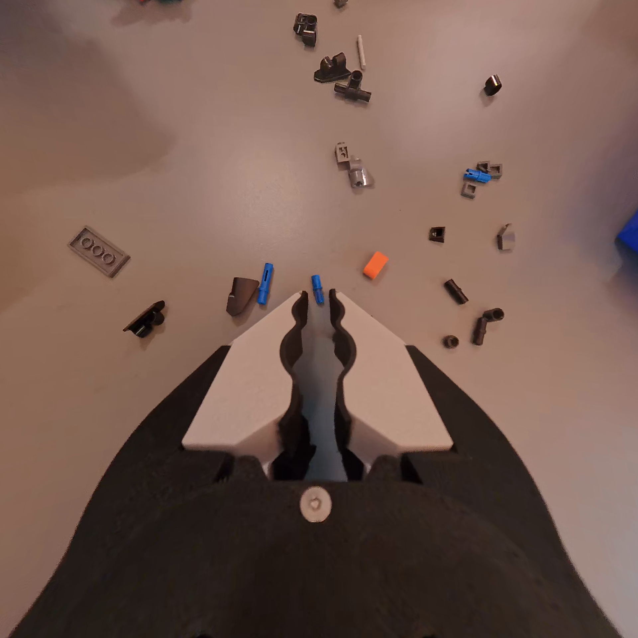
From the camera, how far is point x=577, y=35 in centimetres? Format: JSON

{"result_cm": 18.7}

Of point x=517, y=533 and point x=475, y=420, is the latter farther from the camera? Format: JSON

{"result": true}

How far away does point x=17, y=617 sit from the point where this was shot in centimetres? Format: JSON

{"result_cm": 13.0}

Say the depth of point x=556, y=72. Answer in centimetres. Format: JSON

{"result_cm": 18.3}

